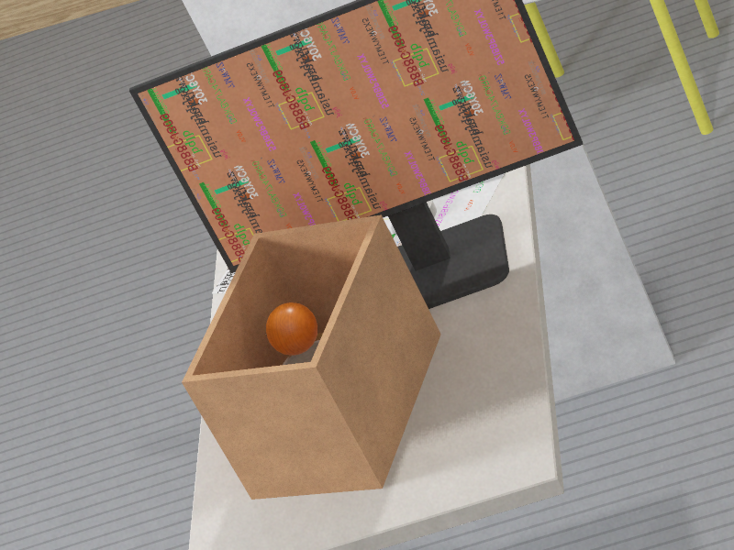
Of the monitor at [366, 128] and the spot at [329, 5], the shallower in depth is the monitor at [366, 128].
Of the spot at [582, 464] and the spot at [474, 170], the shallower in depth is the spot at [474, 170].
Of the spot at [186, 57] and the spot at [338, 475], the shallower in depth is the spot at [338, 475].
